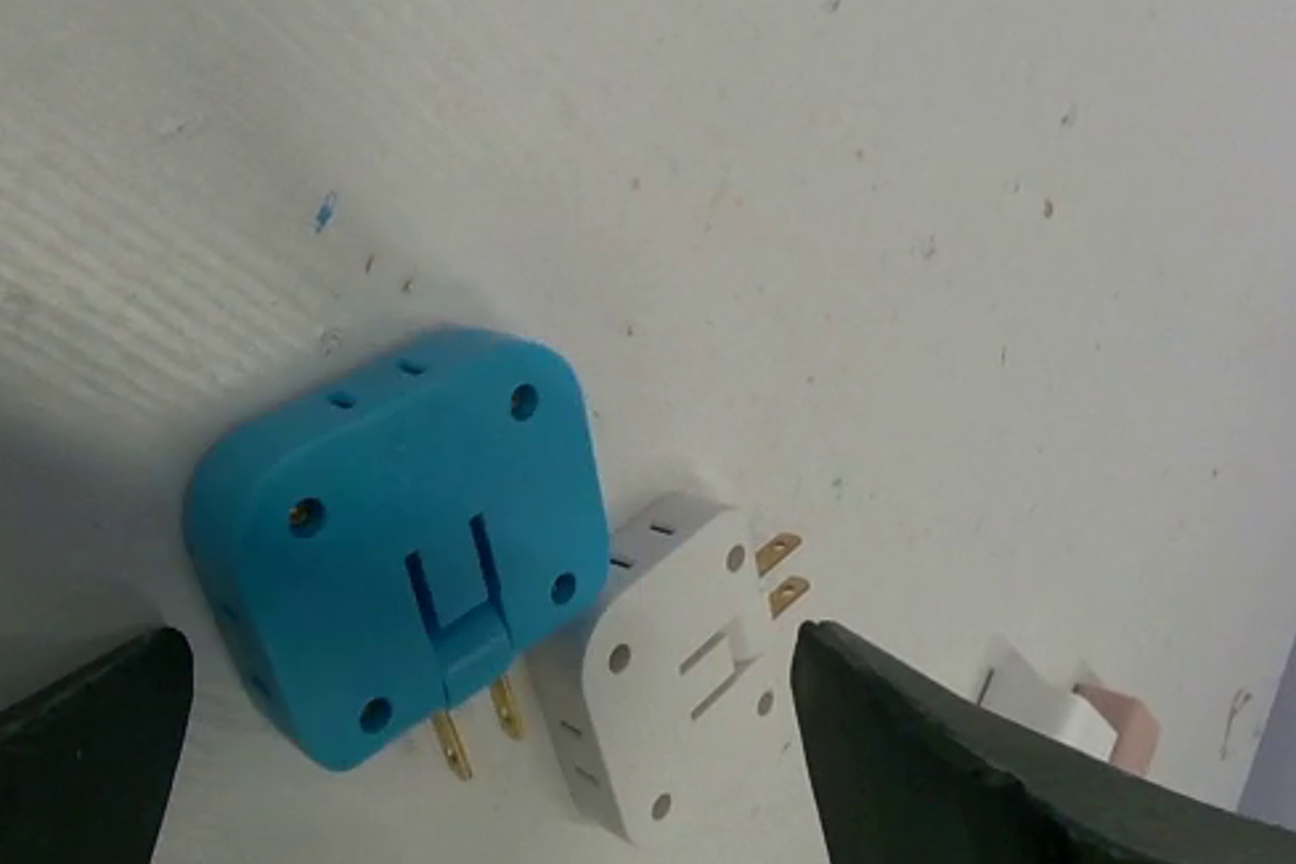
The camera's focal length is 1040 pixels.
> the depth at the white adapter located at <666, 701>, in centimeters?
Maybe 20.8 cm.
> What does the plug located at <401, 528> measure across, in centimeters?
About 6.5 cm across.
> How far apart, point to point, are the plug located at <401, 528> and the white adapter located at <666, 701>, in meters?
Roughly 0.083 m in a straight line.
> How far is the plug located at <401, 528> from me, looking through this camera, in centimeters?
Maybe 15.0 cm.
